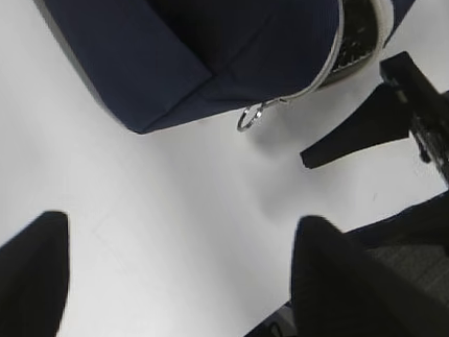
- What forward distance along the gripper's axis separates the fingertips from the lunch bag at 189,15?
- 14.6 cm
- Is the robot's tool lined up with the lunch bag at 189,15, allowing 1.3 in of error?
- no
